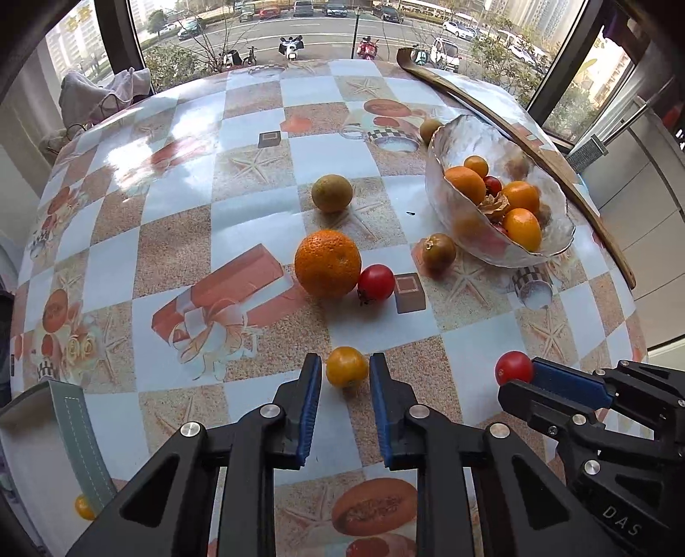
The estimated depth of the brownish-green tomato at (439,251) from the camera is 0.156 meters.
Looking at the yellow cherry tomato at (347,366) and the greenish round fruit, what sits nearer the lens is the yellow cherry tomato.
The estimated width of the greenish round fruit is 0.027 meters.
The worktop is at a depth of 0.165 meters.
